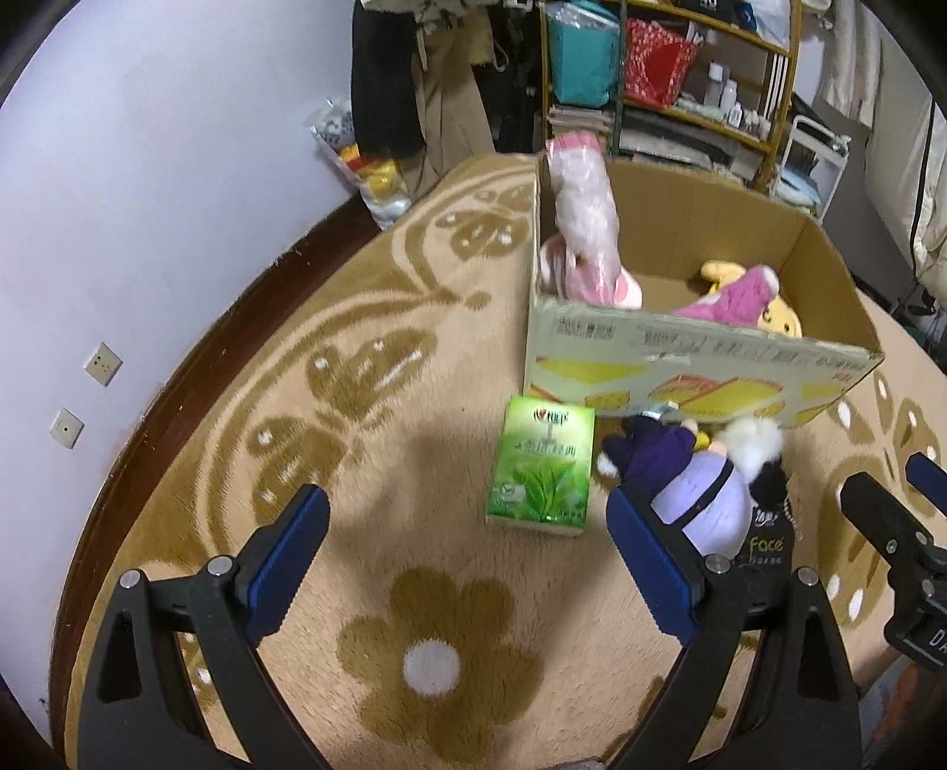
What's the grasp width for the green packet at (x=544, y=464)? In centimetres, please. No need to be exact. 5 cm
Now find how far the cardboard box at (x=616, y=362) is from the beige patterned blanket at (x=438, y=637). In centimetres, please. No need to be exact. 18 cm
